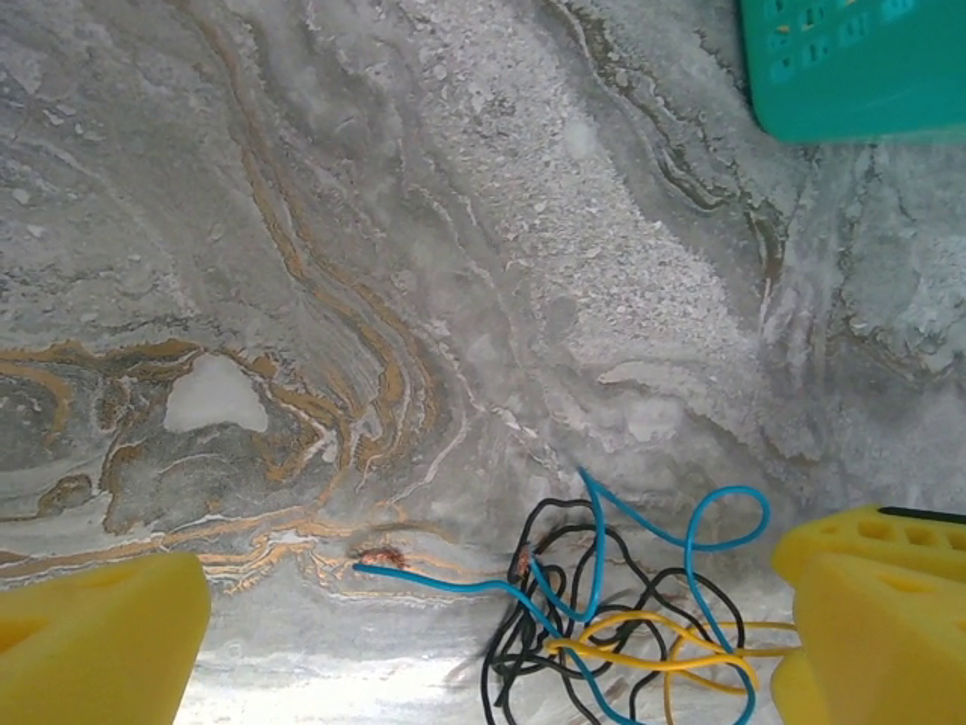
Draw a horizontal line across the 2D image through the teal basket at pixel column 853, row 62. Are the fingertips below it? yes
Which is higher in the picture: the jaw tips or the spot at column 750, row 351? the spot at column 750, row 351
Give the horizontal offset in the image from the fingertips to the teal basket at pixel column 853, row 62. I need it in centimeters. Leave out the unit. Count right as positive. 10.5
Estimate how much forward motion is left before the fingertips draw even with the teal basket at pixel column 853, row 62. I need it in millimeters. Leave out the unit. 129
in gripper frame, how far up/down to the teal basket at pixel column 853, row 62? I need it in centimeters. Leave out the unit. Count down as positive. -7.7
